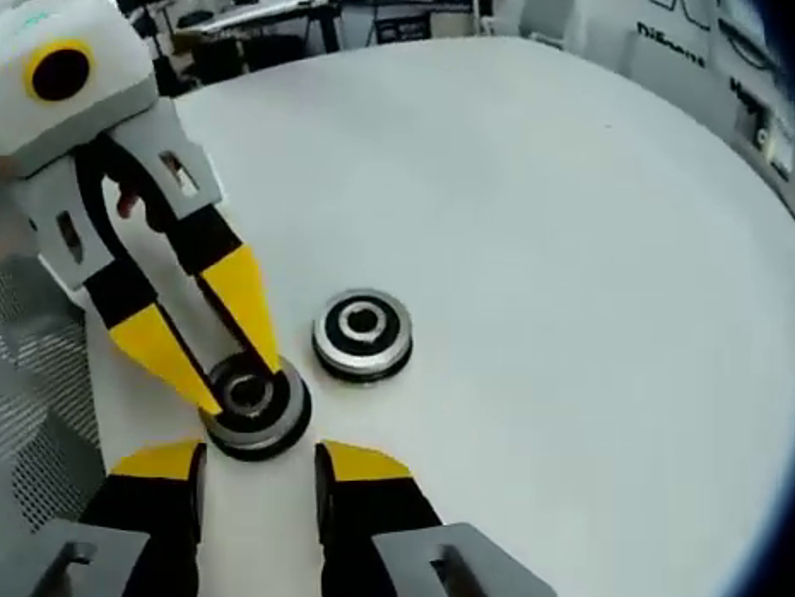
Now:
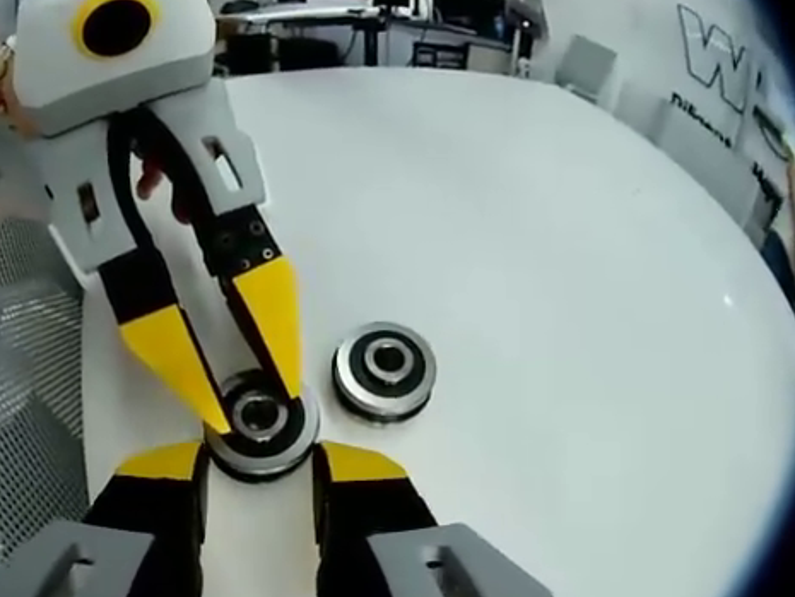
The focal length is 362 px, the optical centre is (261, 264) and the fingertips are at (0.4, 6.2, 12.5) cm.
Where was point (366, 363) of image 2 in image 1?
[341, 329]
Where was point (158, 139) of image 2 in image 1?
[121, 162]
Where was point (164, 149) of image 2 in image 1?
[128, 170]
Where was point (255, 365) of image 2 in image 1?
[238, 349]
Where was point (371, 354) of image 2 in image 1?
[345, 320]
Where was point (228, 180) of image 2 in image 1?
[186, 187]
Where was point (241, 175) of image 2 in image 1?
[197, 180]
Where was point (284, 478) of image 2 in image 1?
[279, 455]
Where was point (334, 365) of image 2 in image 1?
[313, 335]
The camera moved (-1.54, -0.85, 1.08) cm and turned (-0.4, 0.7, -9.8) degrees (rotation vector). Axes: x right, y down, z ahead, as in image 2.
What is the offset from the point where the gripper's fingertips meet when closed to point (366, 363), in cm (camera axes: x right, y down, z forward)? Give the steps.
Match in image 1: (341, 329)
Lens distortion: too large to triangulate
Depth by eye ~ 13.2 cm
Right of the camera ~ 4.0 cm
Down from the camera ~ 3.8 cm
Offset = (right, down, depth) - fingertips = (4.0, 3.8, 13.2) - (0.4, 6.2, 12.5) = (3.6, -2.4, 0.7) cm
If I closed now, would that point be between the fingertips? no
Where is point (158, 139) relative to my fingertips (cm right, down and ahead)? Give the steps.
Match in image 1: (121, 162)
Lens distortion: too large to triangulate
Depth by eye ~ 13.8 cm
Right of the camera ~ -4.3 cm
Down from the camera ~ -5.1 cm
Offset = (right, down, depth) - fingertips = (-4.3, -5.1, 13.8) - (0.4, 6.2, 12.5) = (-4.7, -11.3, 1.3) cm
If I closed now, would that point be between the fingertips? no
